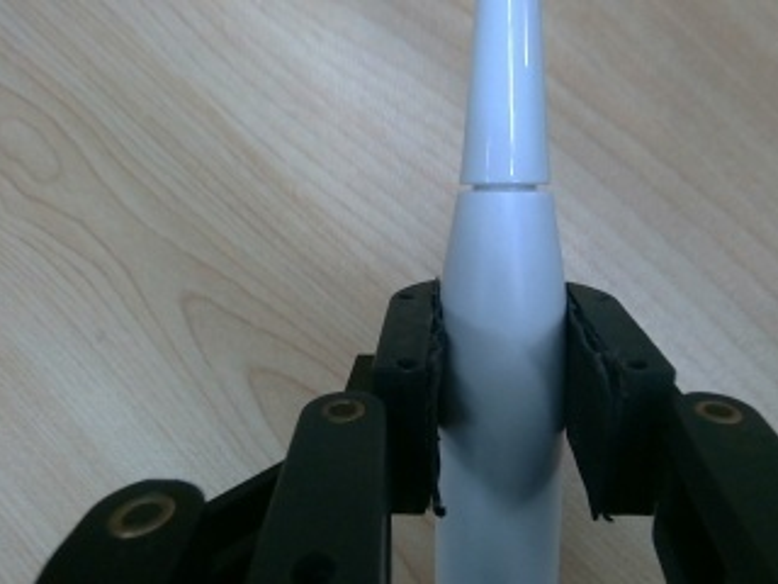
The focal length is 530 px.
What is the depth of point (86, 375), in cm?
15.1
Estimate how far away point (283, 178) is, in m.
0.153
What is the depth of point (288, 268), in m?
0.151
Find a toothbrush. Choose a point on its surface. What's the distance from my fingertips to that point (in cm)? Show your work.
Where the fingertips would meet: pixel (495, 322), depth ~ 11.2 cm
Toothbrush: pixel (502, 283), depth ~ 8.6 cm
Ahead = object depth - fingertip depth = 8.6 - 11.2 = -2.6 cm
Right of the fingertips ~ -0.1 cm
Down from the fingertips ~ -0.8 cm
Distance = sqrt(ahead**2 + right**2 + down**2) = sqrt((-2.6)**2 + (-0.1)**2 + (-0.8)**2) = 2.7 cm
